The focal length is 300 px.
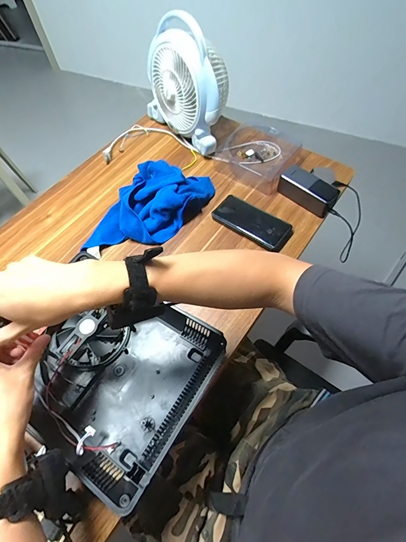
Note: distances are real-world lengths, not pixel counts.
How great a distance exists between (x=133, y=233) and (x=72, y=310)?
35.1 centimetres

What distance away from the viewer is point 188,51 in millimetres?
667

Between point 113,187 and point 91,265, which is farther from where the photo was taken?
point 113,187

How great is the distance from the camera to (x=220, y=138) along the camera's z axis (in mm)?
868

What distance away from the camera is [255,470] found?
576mm

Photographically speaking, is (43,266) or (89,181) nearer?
(43,266)

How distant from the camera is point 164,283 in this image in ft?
1.13

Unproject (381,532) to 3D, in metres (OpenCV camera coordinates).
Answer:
(0.131, 0.192, 0.224)

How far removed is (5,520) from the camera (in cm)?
29.7

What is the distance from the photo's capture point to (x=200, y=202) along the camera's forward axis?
69.1 cm

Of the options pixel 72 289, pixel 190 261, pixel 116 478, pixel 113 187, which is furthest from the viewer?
pixel 113 187

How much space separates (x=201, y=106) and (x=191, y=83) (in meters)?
0.05

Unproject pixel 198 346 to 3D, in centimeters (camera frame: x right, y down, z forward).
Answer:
(-0.8, 13.1, 52.9)

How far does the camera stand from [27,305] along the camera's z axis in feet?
1.04

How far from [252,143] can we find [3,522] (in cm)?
84.8

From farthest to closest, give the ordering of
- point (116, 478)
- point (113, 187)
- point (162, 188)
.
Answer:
1. point (113, 187)
2. point (162, 188)
3. point (116, 478)

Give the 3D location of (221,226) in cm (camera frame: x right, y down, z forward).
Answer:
(4.2, -9.9, 67.5)

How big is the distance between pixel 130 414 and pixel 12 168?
1.64 meters

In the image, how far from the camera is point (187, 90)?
2.370 feet

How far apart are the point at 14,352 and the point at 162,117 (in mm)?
707

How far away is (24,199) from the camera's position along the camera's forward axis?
149.3cm

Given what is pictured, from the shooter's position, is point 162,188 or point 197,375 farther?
point 162,188

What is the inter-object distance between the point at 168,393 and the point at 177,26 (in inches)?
29.63
